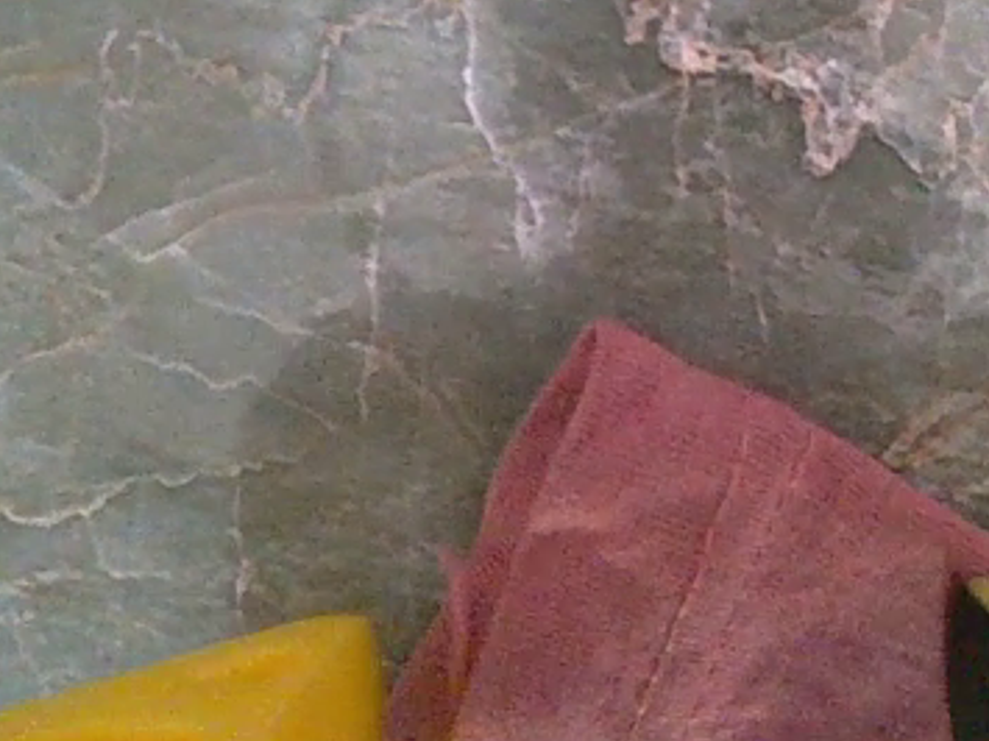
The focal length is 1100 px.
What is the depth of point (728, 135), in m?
0.090
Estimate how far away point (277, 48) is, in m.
0.090
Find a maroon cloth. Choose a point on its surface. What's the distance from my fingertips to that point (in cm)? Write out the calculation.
Where the fingertips would meet: at (660, 639), depth ≈ 9.4 cm
Maroon cloth: at (675, 678), depth ≈ 9.3 cm
Forward = object depth - fingertip depth = 9.3 - 9.4 = -0.1 cm
Right of the fingertips ≈ 0.1 cm
Down from the fingertips ≈ 0.3 cm
Straight-line distance = sqrt(forward^2 + right^2 + down^2) = sqrt((-0.1)^2 + 0.1^2 + 0.3^2) = 0.3 cm
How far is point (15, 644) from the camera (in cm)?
9.9
